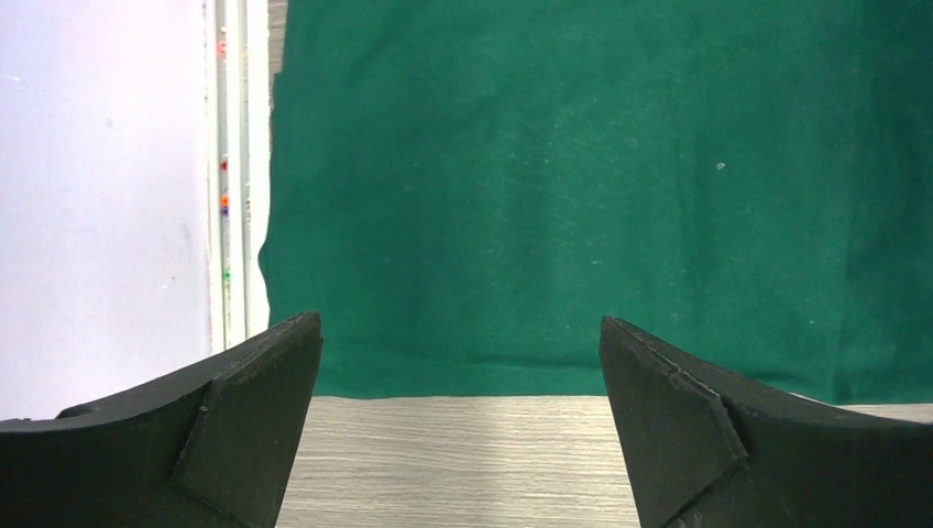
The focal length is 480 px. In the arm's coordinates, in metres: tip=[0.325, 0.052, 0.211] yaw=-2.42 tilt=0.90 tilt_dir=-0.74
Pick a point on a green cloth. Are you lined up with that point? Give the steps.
Green cloth: pixel (561, 162)
Where the gripper would land if it went straight down: (498, 298)
Gap right in the image ≈ 0.044 m
Gap up in the image ≈ 0.093 m
Image right, in the arm's axes = (cos(yaw), sin(yaw)) = (cos(-2.42), sin(-2.42)) = (-0.751, -0.661)
Image up, in the arm's axes = (-sin(yaw), cos(yaw)) = (0.661, -0.751)
Move = gap right × image right + gap up × image up = 0.044 × (-0.751, -0.661) + 0.093 × (0.661, -0.751) = (0.028, -0.099) m
New position = tip + move = (0.325, 0.052) + (0.028, -0.099) = (0.353, -0.047) m
Length of the move = √(0.028² + (-0.099)²) = 0.103 m
Lined up (within 0.02 m)? 0.103 ≥ 0.02, so no
